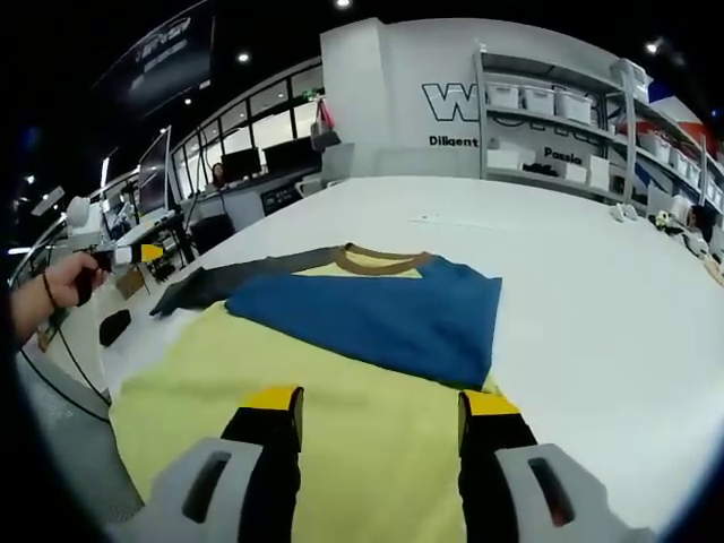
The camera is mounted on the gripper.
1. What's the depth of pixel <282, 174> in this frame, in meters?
About 2.137 m
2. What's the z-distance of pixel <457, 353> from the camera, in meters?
About 0.181 m
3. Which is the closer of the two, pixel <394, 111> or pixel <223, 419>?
Pixel <223, 419>
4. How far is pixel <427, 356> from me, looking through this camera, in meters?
About 0.185 m
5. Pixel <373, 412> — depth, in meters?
About 0.152 m
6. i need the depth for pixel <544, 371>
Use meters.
About 0.154 m
